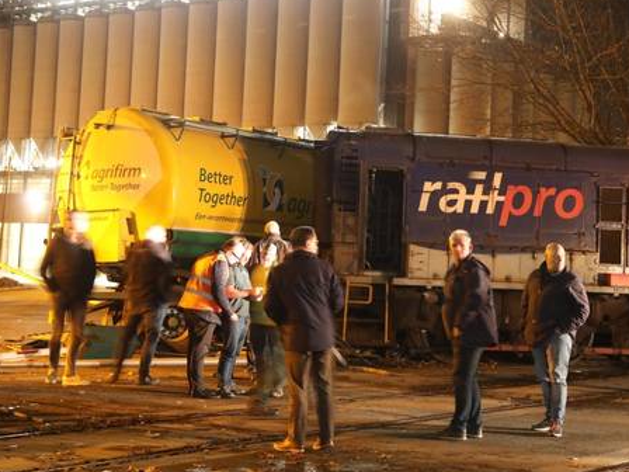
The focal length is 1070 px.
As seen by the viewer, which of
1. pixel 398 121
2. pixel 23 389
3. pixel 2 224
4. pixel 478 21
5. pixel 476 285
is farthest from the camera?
pixel 2 224

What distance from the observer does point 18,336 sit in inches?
785

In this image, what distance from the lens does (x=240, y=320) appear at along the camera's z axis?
40.5 feet

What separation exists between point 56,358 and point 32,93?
36.7 m

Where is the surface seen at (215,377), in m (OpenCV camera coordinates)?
(-1.30, 1.87, 14.23)

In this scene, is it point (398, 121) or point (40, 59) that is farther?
point (40, 59)

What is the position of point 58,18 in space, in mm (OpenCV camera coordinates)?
(-11035, -9378, 47118)

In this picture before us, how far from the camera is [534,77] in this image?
2521 cm

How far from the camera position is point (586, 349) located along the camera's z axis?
1683 centimetres

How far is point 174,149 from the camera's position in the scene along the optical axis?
16.1m

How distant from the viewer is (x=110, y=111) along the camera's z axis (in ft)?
55.4

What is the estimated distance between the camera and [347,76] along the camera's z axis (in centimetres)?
3773

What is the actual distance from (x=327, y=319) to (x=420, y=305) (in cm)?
813

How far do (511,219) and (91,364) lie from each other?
6.86 meters

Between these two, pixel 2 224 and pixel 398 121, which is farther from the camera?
pixel 2 224

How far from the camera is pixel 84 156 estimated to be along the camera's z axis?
16.9m

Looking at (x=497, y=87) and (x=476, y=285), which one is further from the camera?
(x=497, y=87)

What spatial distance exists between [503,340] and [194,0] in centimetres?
2885

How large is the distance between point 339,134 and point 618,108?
1071 centimetres

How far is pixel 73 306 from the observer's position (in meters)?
12.4

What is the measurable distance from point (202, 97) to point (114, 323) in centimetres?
2605

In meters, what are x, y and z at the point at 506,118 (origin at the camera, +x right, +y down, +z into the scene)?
(5.96, -3.65, 32.83)

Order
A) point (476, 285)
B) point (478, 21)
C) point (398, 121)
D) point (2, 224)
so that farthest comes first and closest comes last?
point (2, 224) > point (398, 121) > point (478, 21) > point (476, 285)
